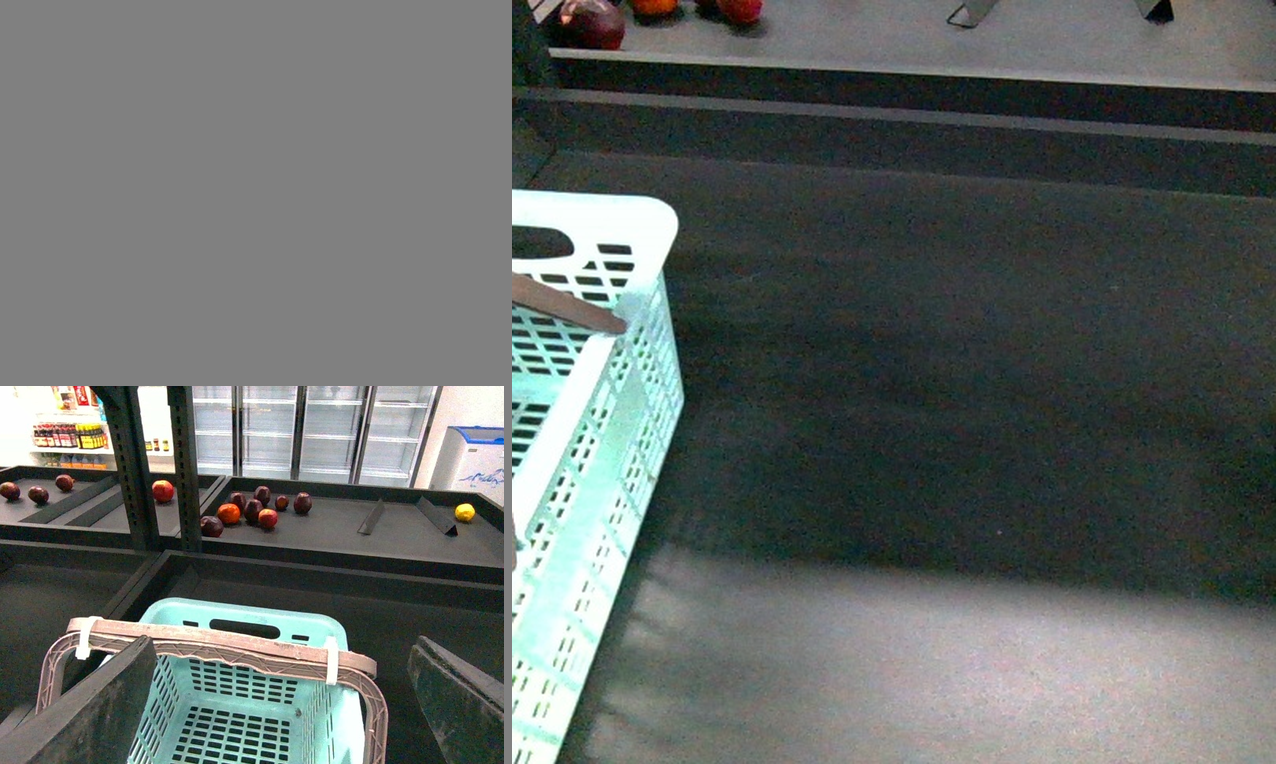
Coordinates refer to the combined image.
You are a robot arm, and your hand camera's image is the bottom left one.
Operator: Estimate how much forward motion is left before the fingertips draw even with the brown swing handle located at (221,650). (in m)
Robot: around 0.113 metres
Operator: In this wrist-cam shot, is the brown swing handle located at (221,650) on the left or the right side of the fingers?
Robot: left
